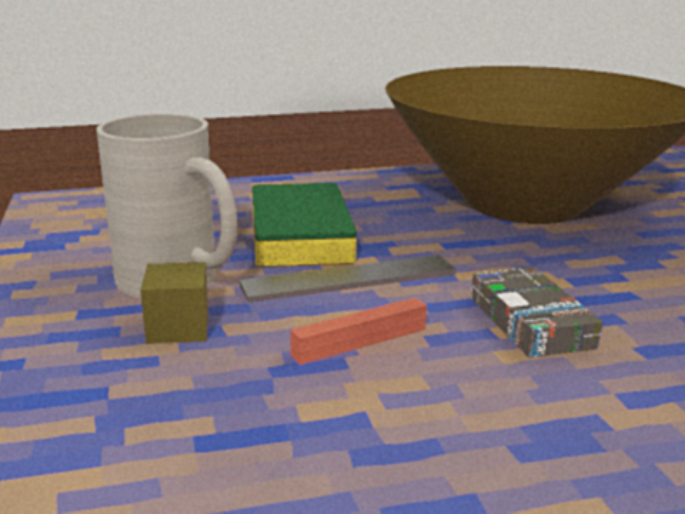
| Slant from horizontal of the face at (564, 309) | 0 deg |
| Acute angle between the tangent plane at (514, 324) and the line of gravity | 1 deg |
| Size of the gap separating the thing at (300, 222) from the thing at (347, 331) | 3 inches |
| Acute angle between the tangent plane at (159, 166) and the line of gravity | 0 deg |
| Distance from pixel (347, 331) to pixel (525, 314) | 4 inches |
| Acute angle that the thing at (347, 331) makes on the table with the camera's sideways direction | 31 deg |
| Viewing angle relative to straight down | 66 deg |
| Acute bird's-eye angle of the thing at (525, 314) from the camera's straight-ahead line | 17 deg |
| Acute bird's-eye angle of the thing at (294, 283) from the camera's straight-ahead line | 70 deg |
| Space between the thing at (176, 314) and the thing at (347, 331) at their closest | 2 inches |
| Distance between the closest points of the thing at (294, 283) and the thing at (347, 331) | 2 inches |
